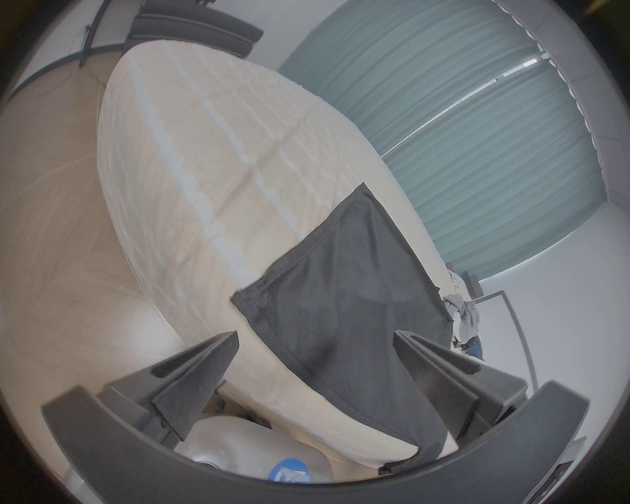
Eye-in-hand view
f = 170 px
Query: how much further back is pixel [385, 137] compared to pixel [255, 148]
Answer in centimeters.
Result: 117.1 cm.
Query: Report the depth value at pixel [277, 141]. Answer in centimeters.
Result: 22.0 cm.
Query: Depth-wise, pixel [331, 173] or pixel [186, 218]: which comes first?
Result: Pixel [186, 218].
